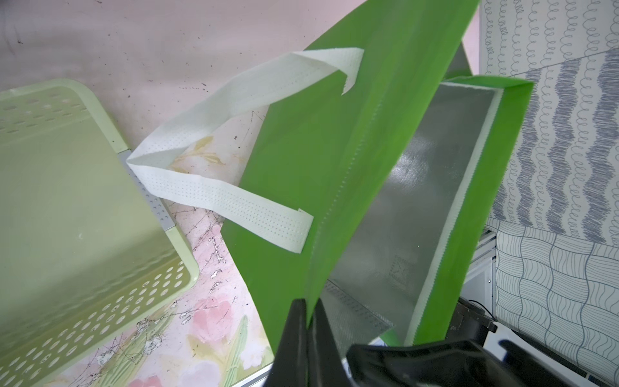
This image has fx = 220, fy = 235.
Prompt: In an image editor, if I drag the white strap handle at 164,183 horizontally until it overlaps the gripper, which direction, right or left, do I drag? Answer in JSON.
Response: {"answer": "right"}

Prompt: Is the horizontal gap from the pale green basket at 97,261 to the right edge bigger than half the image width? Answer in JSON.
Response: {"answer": "yes"}

